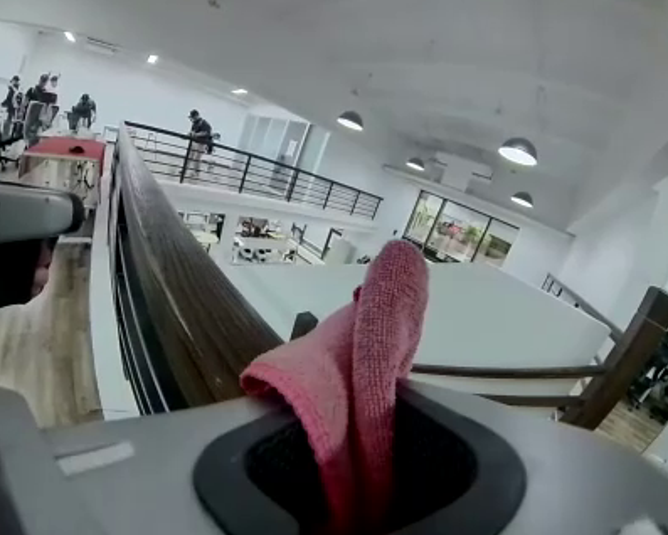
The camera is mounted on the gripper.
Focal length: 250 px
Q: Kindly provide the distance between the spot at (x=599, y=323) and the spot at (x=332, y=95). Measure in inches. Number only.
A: 229.3
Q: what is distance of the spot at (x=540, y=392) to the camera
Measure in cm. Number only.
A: 97.0
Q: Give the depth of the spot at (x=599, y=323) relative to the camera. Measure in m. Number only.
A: 0.818
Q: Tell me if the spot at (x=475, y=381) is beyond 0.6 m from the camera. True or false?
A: true
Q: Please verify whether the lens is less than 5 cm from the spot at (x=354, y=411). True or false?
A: false
